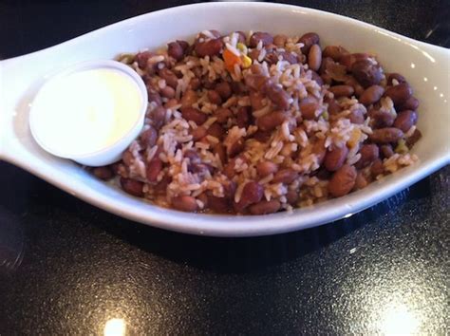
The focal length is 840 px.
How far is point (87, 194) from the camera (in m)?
0.397
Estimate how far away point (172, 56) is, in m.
0.449
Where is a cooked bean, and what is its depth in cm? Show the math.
Location: (386, 135)
Endpoints: (368, 137), (403, 134)
Size in pixels = √((403 − 368)² + (137 − 134)²) = 35 px
Actual size ≈ 1.7 cm
Depth = focal length × actual size / size in pixels = 840 × 1.7 / 35 = 40.8 cm
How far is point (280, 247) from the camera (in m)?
0.428
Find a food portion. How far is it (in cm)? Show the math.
Location: (264, 124)
Endpoints: (93, 170), (415, 113)
Size in pixels = √((415 − 93)² + (170 − 113)²) = 327 px
Actual size ≈ 16.5 cm
Depth = focal length × actual size / size in pixels = 840 × 16.5 / 327 = 42.4 cm
